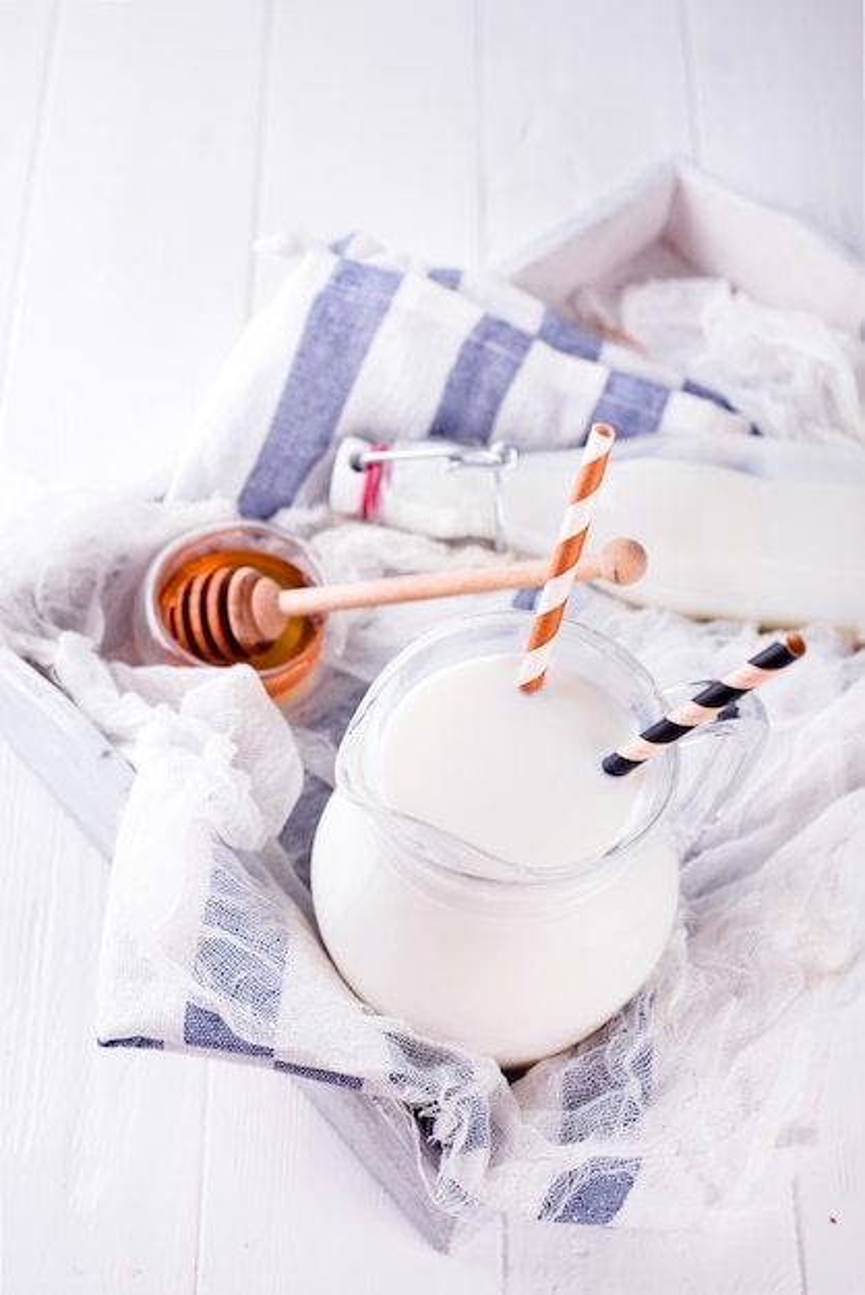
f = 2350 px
Prompt: The wooden honey dipper at 267,607 is less than 20 in from camera, true?
Response: nope

Prompt: Depth estimate for the glass bowl of honey at 203,631, please. Roughly is fine.
Response: roughly 34 in

Prompt: Report the point-to-point distance between the orange striped paper straw at 565,557 and the wooden honey dipper at 267,607. Roughly is fine.
Response: roughly 7 in

Prompt: depth check: the glass jar of milk at 508,836 vs the blue and white striped towel at 410,375, which is farther
Response: the blue and white striped towel

Prompt: Tell me which of the spot at 259,168 and the black striped paper straw at 704,704 is more distant from the lens.
Response: the spot at 259,168

